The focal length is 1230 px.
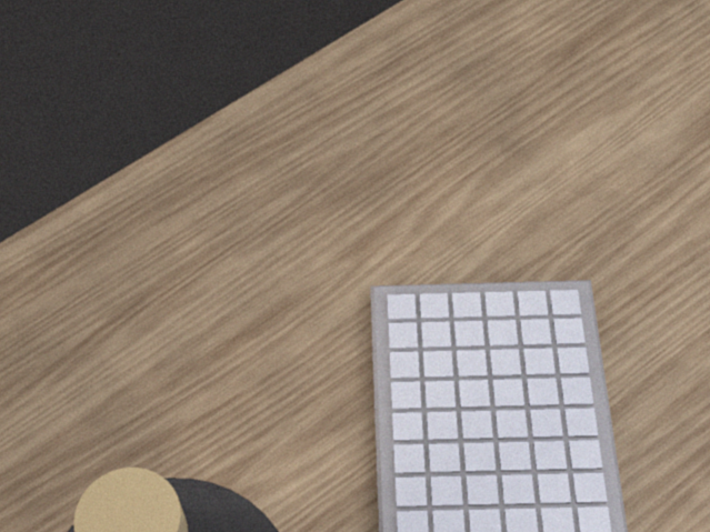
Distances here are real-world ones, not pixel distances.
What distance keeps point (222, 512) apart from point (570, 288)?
1.236ft

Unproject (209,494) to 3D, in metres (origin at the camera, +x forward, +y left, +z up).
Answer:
(0.409, 0.048, -0.076)

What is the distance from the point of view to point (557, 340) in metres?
0.706

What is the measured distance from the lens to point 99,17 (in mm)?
2123

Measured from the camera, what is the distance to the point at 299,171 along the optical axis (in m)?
0.793

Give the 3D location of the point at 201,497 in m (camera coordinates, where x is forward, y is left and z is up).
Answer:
(0.401, 0.050, -0.075)

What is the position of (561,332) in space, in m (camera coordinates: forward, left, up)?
(0.709, -0.118, -0.038)

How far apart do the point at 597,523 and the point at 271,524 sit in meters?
0.277

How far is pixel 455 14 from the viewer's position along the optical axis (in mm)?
863

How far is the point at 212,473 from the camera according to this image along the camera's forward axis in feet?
2.244

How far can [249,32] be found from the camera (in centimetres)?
209.9

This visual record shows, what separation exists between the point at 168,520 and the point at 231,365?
0.376 m

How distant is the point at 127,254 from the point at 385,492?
22.6 centimetres

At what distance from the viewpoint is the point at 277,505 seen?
673 mm

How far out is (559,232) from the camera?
30.14 inches

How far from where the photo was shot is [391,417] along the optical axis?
68.6 centimetres

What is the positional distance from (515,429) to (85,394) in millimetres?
246
